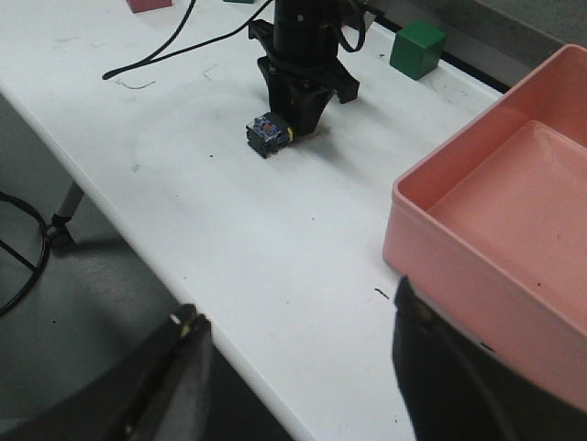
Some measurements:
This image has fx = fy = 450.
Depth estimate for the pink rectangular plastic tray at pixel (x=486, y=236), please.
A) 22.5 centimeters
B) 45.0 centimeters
B
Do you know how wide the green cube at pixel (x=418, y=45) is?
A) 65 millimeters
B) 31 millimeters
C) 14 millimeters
A
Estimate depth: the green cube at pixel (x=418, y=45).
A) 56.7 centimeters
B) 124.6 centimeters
A
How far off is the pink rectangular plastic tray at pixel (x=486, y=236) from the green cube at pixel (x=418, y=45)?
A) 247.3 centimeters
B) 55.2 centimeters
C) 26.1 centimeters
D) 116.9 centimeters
C
